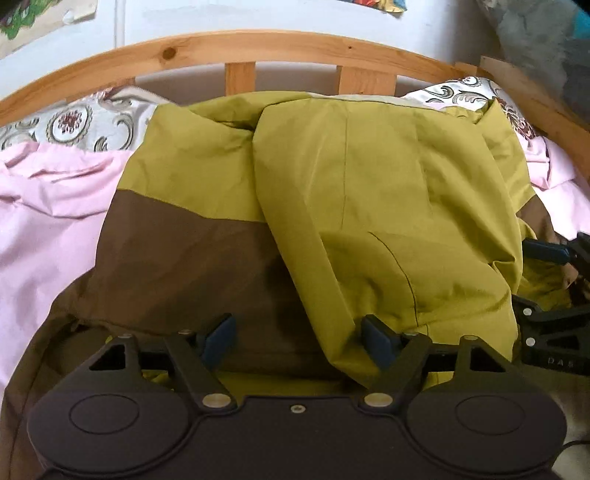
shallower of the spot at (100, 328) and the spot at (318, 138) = The spot at (100, 328)
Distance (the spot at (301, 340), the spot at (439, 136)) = 18.7 cm
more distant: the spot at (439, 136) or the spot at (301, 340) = The spot at (439, 136)
